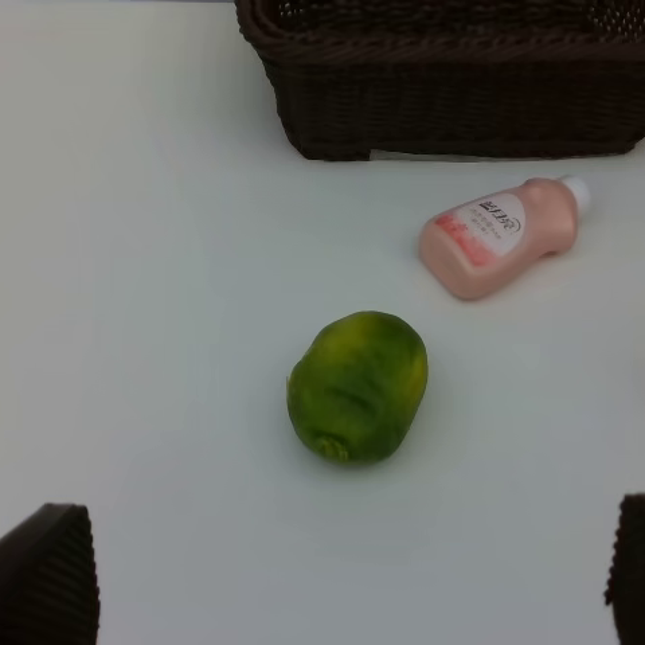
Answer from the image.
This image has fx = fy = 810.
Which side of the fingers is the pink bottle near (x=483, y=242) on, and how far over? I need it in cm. right: 7.9
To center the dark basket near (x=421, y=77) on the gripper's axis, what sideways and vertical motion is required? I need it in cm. right: 4.8 / up: 2.6
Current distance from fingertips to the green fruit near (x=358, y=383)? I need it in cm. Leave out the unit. 23.4
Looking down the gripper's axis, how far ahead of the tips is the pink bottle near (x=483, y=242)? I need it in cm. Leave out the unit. 31.4
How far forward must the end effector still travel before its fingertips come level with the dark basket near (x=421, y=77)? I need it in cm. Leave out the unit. 36.0
